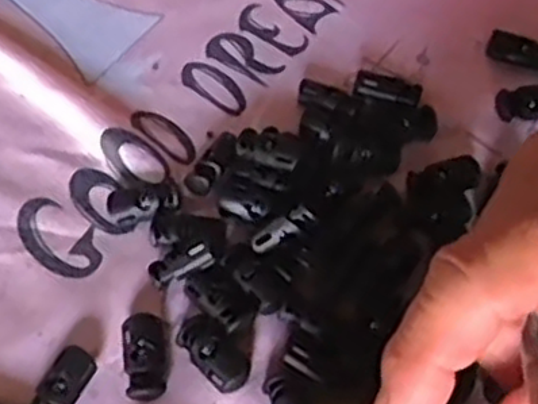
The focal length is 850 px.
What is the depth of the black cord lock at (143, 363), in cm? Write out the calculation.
Edges: (143, 312), (149, 403)
Actual size ≈ 3.1 cm
Apparent size = √((149 − 143)² + (403 − 312)²) = 91 px
Distance = focal length × actual size ÷ apparent size = 850 × 3.1 ÷ 91 = 29.0 cm
